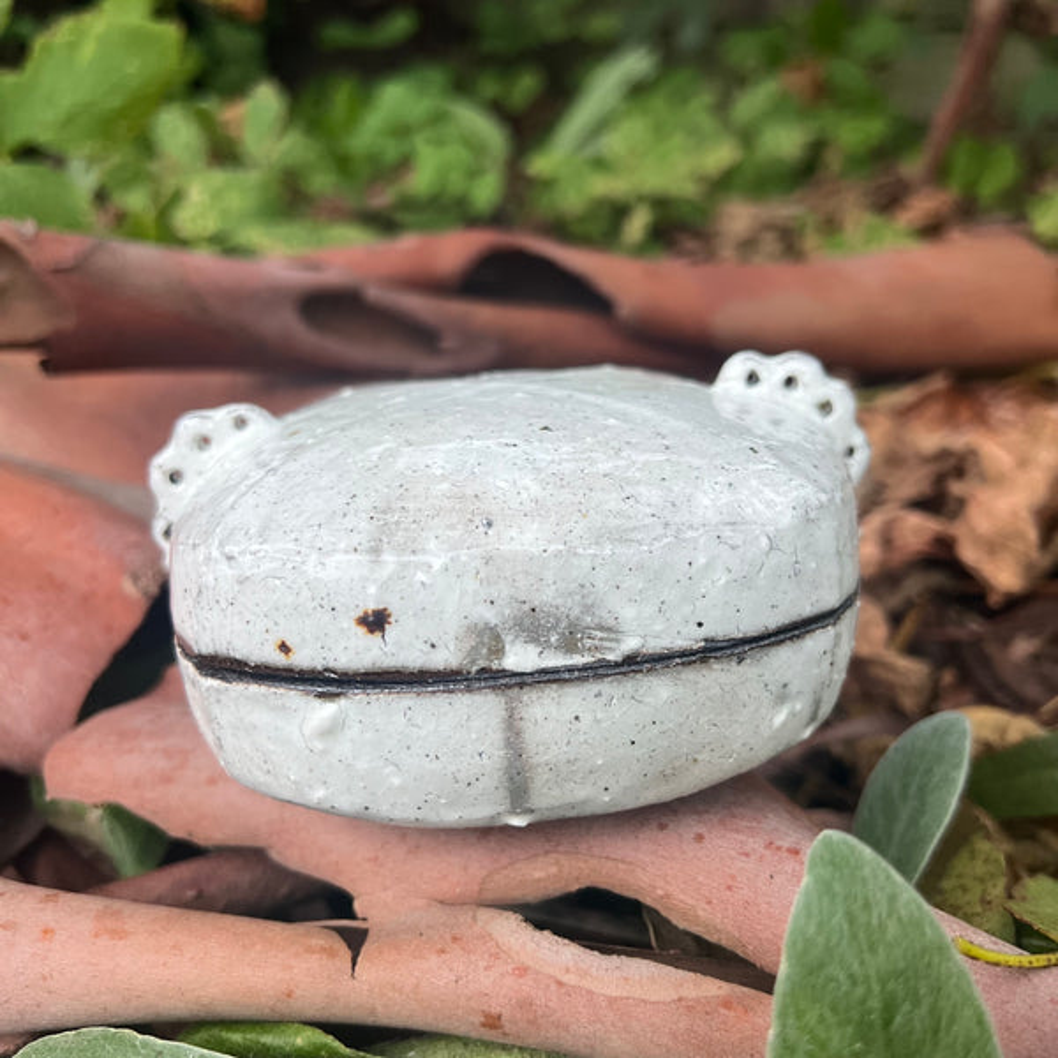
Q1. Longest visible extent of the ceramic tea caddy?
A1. about 108 mm

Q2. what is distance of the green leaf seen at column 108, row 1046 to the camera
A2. about 250 mm

